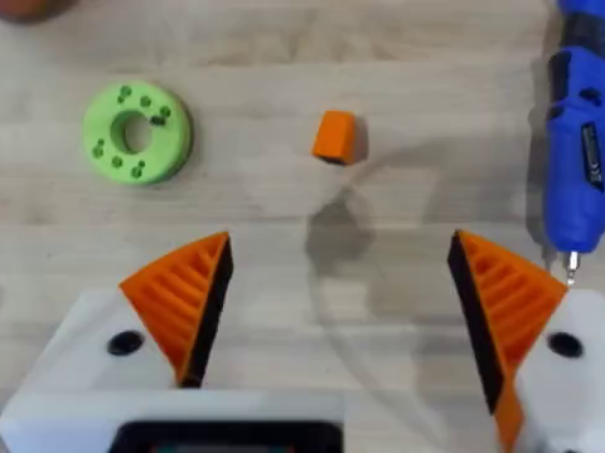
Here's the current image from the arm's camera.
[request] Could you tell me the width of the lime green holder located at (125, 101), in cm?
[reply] My estimate is 9.0 cm.
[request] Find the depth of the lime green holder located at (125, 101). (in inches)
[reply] Roughly 15.1 in from the viewpoint.
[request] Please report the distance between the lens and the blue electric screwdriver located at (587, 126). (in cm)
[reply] It's 33.0 cm away.
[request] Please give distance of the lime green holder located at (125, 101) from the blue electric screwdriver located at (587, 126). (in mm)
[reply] Somewhere around 361 mm.
